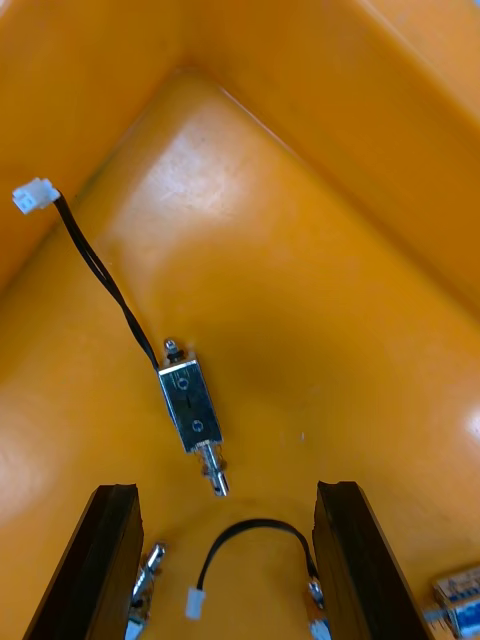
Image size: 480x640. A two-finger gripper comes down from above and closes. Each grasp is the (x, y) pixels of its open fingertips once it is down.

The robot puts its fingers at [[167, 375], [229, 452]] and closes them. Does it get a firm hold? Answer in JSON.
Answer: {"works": false, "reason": "too_narrow"}

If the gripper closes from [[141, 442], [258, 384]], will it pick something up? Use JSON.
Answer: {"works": true}

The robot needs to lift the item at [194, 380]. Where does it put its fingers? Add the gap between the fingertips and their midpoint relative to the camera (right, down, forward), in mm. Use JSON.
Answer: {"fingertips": [[150, 431], [247, 398]], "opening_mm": 37, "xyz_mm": [-11, 38, 142]}

